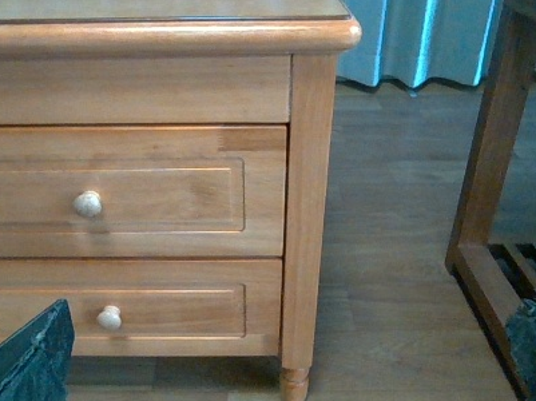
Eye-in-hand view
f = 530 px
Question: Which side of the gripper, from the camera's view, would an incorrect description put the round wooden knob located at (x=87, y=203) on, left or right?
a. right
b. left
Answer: a

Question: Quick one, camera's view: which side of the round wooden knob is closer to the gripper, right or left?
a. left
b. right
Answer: b

